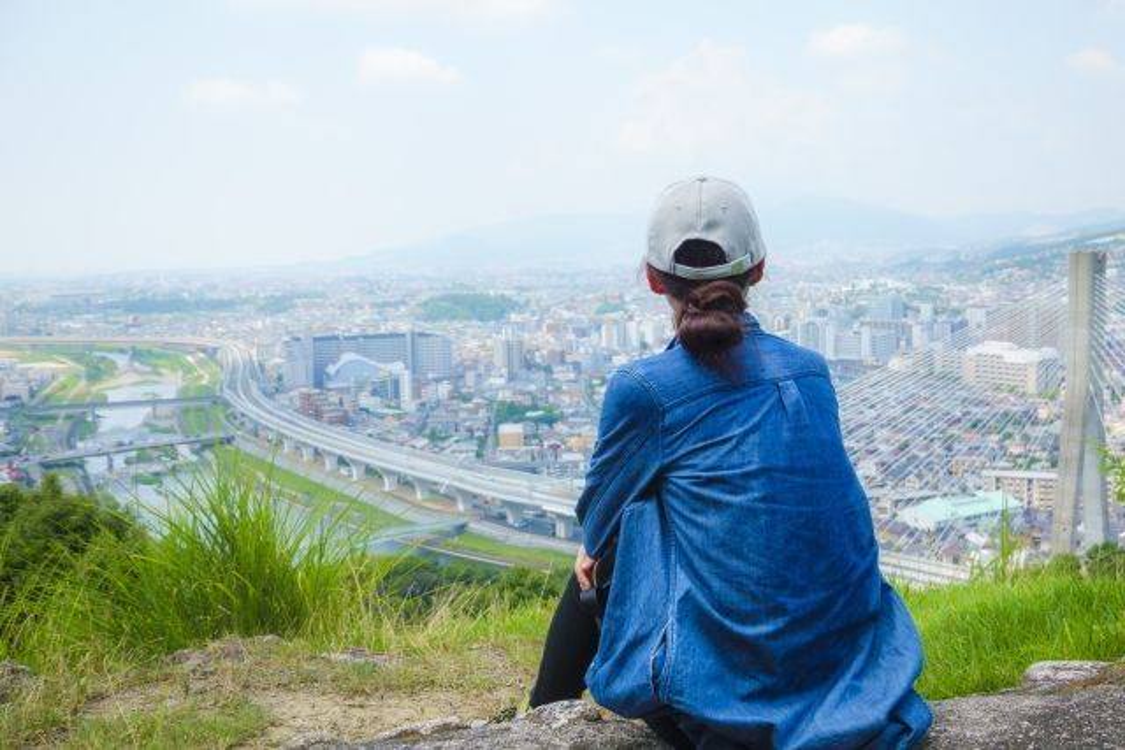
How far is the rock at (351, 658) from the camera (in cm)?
251.6
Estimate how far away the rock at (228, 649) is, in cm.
243.7
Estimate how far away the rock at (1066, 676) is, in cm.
195.5
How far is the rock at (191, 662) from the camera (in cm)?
241.8
